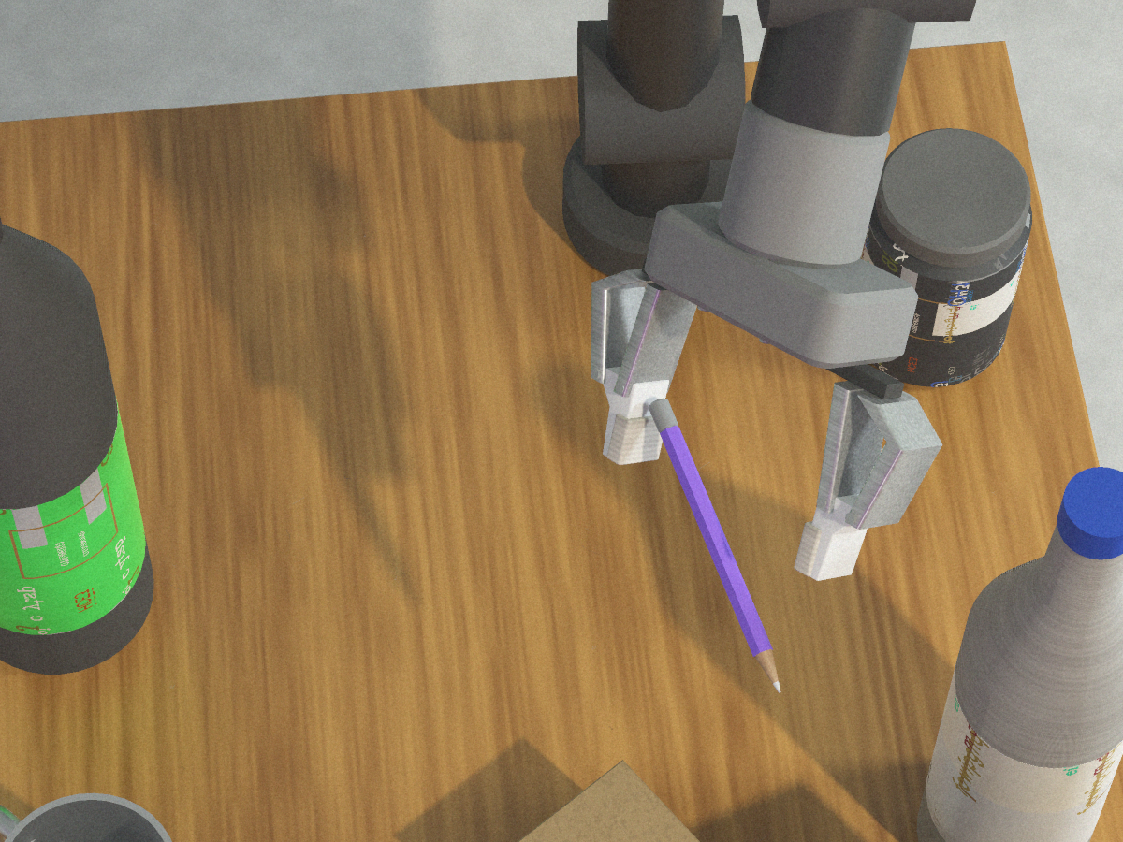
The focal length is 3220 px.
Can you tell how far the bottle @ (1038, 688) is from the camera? 1.26 metres
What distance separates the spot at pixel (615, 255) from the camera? 1.57 metres
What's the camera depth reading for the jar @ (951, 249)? 1.46 metres
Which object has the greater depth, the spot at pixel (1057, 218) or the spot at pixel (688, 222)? the spot at pixel (1057, 218)
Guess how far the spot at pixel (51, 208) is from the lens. 1.61 metres
